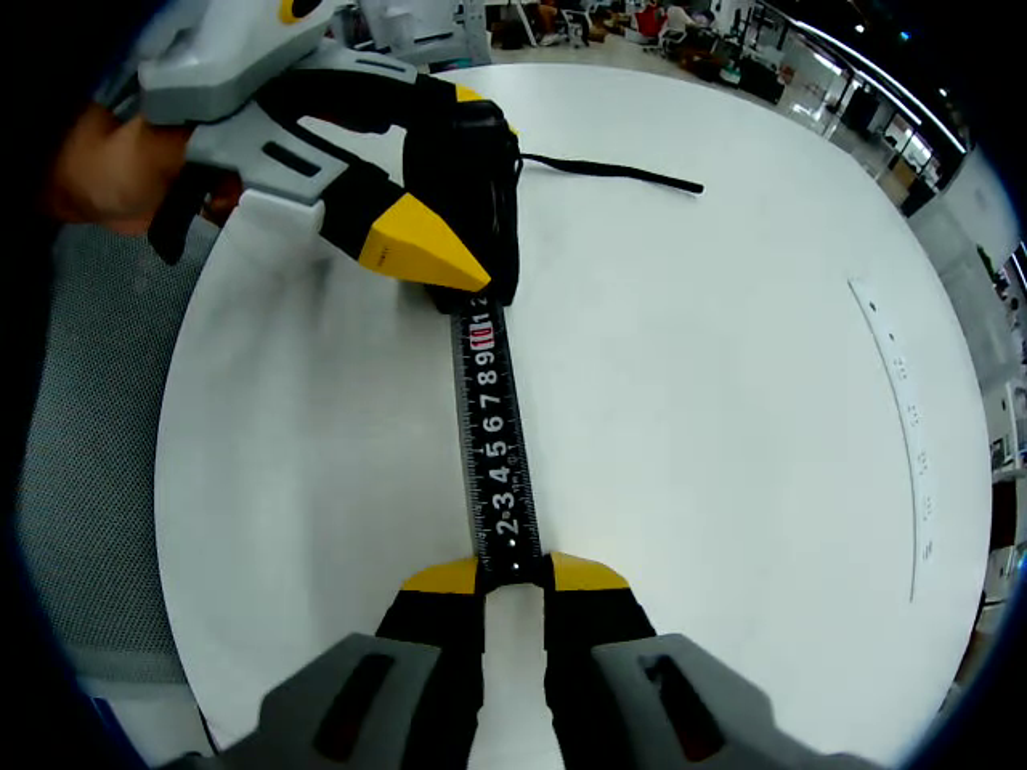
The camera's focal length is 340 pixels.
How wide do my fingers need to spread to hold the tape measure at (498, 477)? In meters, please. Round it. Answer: about 0.02 m
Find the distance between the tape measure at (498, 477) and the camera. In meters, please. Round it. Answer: about 0.12 m
